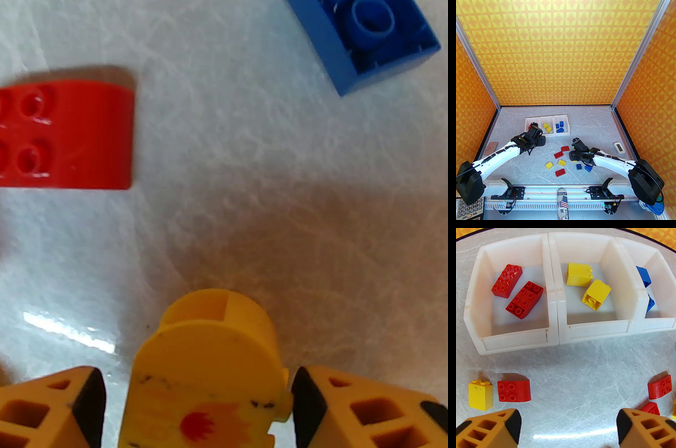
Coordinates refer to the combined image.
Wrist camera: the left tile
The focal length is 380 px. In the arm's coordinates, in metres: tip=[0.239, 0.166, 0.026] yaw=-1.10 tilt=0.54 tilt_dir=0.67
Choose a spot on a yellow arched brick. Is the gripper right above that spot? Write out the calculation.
Yellow arched brick: at (203, 356)
Spot straight below the gripper: (198, 374)
Error right in the picture: about 0.003 m
Error up in the picture: about 0.010 m
Picture right, in the arm's axes = (cos(yaw), sin(yaw)) = (cos(-1.10), sin(-1.10)) = (0.454, -0.891)
Picture up, in the arm's axes = (-sin(yaw), cos(yaw)) = (0.891, 0.454)
Move = error right * picture right + error up * picture up = 0.003 * (0.454, -0.891) + 0.010 * (0.891, 0.454) = (0.010, 0.002) m
Goal = tip + move = (0.239, 0.166) + (0.010, 0.002) = (0.249, 0.168) m
Length of the move = sqrt(0.010^2 + 0.002^2) = 0.010 m
Lined up (within 0.02 m)? 0.010 < 0.02, so yes
